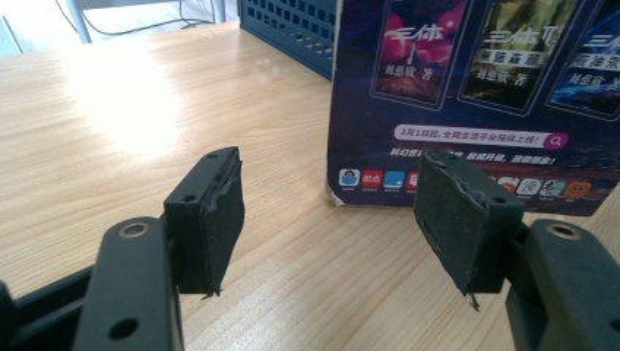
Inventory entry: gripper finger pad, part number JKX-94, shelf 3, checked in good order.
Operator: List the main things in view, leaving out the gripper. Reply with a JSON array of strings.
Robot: ["wooden table", "dark printed panel with Chinese text", "blue perforated basket", "black cable"]
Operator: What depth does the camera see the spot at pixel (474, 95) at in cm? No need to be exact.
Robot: 18
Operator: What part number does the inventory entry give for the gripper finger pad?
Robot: The part number given is JKX-94.
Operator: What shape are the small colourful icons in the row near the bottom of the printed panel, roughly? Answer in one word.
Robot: Square
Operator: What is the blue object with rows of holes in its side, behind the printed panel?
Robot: It looks like a plastic basket.
